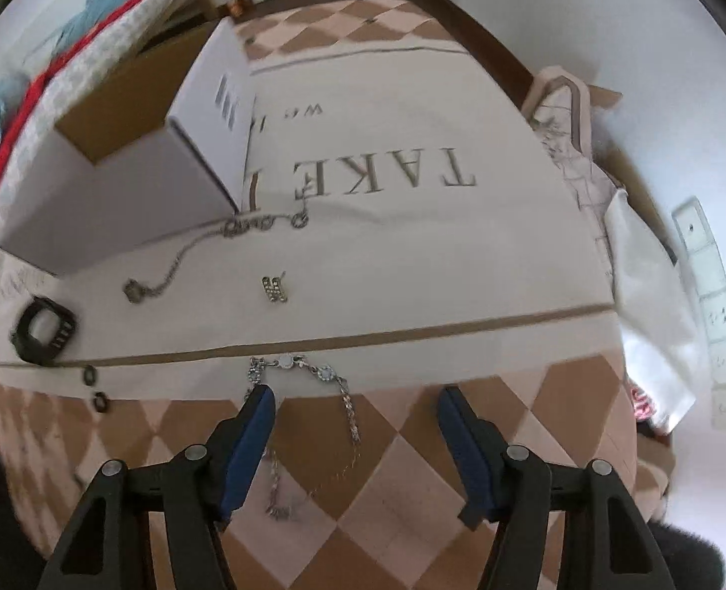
### What's the length of the vector from the point at (266, 143) to the point at (554, 428)? In m, please.
Roughly 0.221 m.

### Quick one: the point at (554, 428) or the point at (479, 183), which is farther out from the camera?
The point at (479, 183).

### Has the point at (363, 363) got more than 0.2 m of space between it and the camera? (yes/no)
No.

